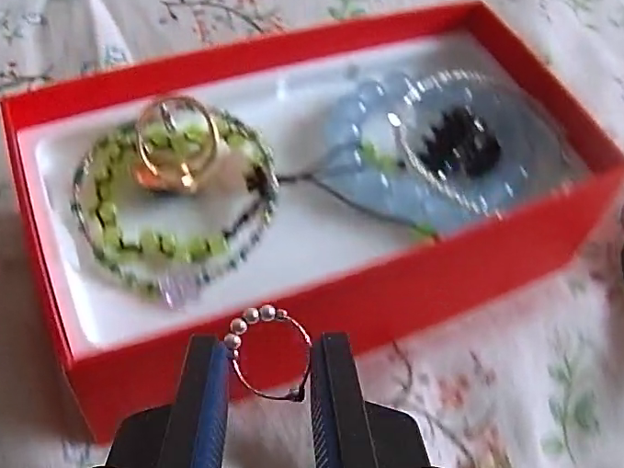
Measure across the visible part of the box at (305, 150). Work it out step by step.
Actual size ≈ 10.6 cm
Endpoints: (267, 36), (373, 348)
Apparent size = √((373 - 267)² + (348 - 36)²) = 330 px
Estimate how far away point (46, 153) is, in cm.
19.9
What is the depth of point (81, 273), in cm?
17.8
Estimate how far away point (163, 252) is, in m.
0.185
